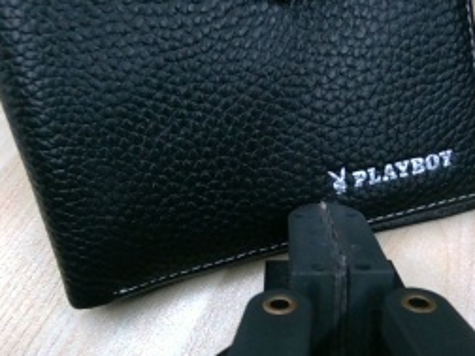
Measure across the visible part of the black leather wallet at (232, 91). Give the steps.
Physical size ≈ 10.4 cm
Endpoints: (19, 147), (474, 29)
Size in the image = sqrt((474 - 19)^2 + (147 - 29)^2) = 470 px
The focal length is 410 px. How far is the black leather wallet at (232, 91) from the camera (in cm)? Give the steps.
Distance from the camera = focal length * physical size / size in the image = 410 * 10.4 / 470 = 9.1 cm
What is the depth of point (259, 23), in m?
0.09
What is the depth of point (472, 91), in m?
0.10
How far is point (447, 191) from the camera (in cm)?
9.8
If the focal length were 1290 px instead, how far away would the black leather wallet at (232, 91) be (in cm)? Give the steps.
Distance from the camera = focal length * physical size / size in the image = 1290 * 10.4 / 470 = 28.5 cm
